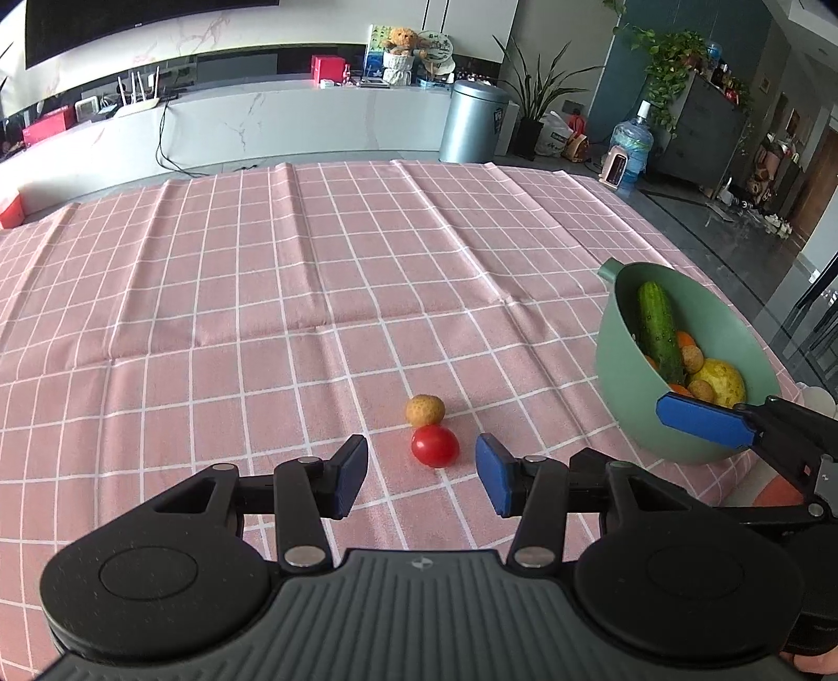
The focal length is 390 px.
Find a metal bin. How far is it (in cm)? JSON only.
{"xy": [472, 123], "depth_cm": 144.1}
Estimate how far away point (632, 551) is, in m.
0.053
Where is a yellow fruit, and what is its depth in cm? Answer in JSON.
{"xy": [719, 382], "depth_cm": 26.3}
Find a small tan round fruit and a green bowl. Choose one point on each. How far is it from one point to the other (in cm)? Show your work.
Small tan round fruit: pixel (425, 409), depth ≈ 24.3 cm
Green bowl: pixel (629, 398), depth ≈ 25.0 cm
Gap across the image ≈ 14.6 cm
Depth gap = 25.0 − 24.3 = 0.7 cm
Distance = √(gap across the image² + depth gap²) = √(14.6² + 0.7²) = 14.6 cm
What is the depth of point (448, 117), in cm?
152.7
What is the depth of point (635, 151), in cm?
194.7
